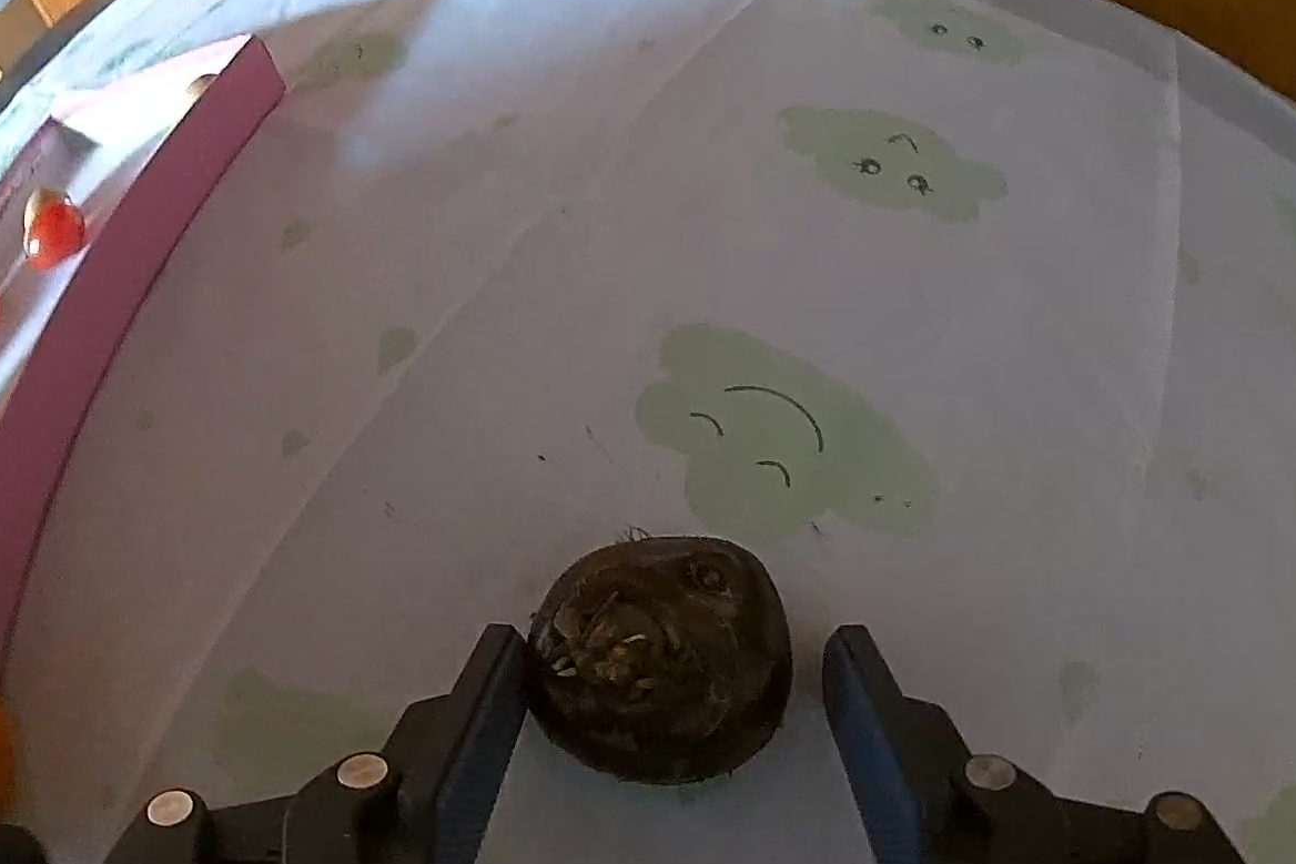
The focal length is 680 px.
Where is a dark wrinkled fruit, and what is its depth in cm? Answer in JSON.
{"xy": [655, 661], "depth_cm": 10.1}
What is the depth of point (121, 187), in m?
0.205
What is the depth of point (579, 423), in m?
0.146
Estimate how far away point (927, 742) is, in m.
0.082
